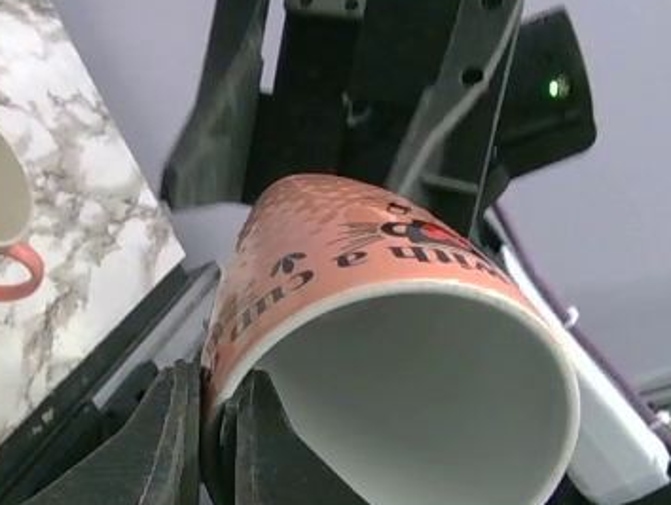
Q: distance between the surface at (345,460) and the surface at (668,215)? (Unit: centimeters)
approx 64.3 cm
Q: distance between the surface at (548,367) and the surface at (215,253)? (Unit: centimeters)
approx 70.6 cm
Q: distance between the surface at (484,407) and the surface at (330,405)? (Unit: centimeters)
approx 4.0 cm
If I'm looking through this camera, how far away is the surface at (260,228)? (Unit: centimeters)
Roughly 17.3 cm from the viewpoint.
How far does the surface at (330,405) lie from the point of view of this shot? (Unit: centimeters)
18.2 cm.
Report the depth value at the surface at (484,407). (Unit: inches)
I'd estimate 6.2 in.
